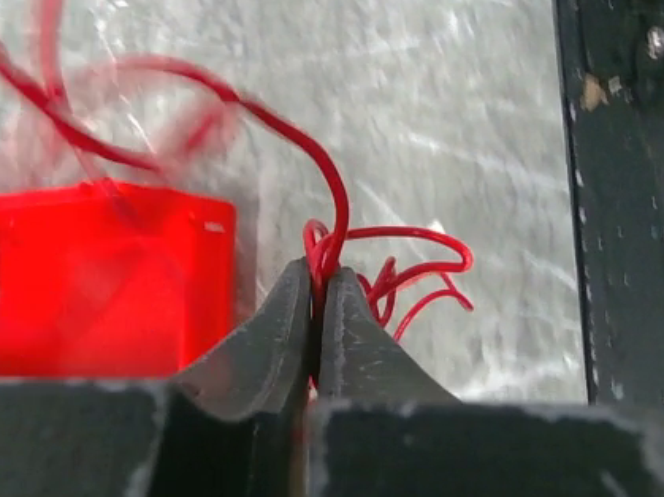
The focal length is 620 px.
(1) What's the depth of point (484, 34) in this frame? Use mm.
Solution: Approximately 357 mm.
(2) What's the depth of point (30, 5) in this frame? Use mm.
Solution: Approximately 427 mm.
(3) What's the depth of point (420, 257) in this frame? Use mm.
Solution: Approximately 342 mm.
